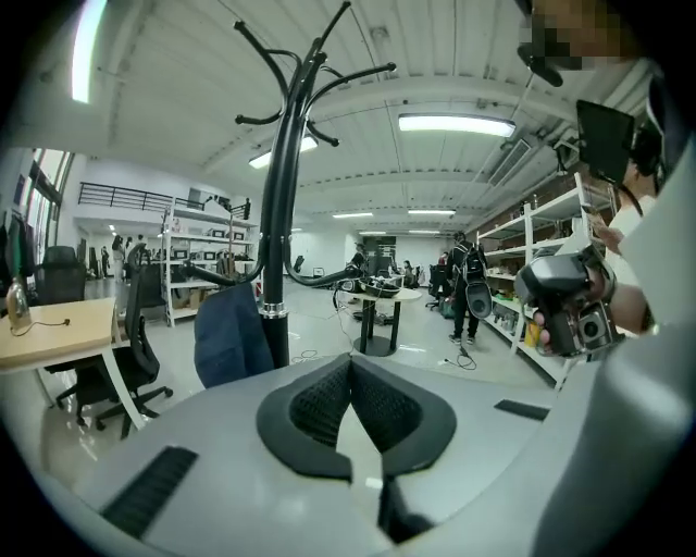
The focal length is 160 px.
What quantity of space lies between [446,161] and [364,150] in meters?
1.492

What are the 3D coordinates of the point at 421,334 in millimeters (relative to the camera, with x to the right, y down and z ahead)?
(1202, 940, 2513)

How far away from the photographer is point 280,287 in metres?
0.285

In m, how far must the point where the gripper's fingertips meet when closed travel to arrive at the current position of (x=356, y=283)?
1.702

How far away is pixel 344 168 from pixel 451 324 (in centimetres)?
381.7

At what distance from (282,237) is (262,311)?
0.139 meters

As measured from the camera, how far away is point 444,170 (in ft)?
8.609

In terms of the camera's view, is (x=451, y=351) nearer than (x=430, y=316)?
Yes

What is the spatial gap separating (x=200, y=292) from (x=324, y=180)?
11.516ft

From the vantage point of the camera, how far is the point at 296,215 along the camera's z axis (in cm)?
543.3

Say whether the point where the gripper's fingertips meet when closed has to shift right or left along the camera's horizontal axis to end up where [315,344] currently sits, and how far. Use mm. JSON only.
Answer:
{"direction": "left", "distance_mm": 460}

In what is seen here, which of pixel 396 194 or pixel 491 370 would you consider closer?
pixel 491 370

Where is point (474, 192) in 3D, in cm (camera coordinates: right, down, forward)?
(306.5, -209.8, 315.1)

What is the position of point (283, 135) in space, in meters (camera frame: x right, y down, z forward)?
(-0.126, -0.275, 0.245)

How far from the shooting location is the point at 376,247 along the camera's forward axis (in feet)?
18.980

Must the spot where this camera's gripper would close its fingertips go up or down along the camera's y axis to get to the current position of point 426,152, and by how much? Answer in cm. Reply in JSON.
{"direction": "up", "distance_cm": 216.9}

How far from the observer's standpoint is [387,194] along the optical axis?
13.171 ft

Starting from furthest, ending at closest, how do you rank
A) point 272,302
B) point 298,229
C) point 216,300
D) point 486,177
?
1. point 298,229
2. point 486,177
3. point 272,302
4. point 216,300

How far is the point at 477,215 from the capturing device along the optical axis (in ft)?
13.555

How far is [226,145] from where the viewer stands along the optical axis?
1904 millimetres

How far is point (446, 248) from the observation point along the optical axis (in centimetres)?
528.3

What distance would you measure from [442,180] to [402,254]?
10.208 feet

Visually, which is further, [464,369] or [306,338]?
[306,338]

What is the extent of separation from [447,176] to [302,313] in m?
4.089

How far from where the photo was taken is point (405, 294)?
1872 mm

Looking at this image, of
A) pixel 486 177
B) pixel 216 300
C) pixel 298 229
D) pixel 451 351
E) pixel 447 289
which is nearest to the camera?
pixel 216 300

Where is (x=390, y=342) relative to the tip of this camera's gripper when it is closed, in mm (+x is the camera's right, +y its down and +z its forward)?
(563, 818, 1994)
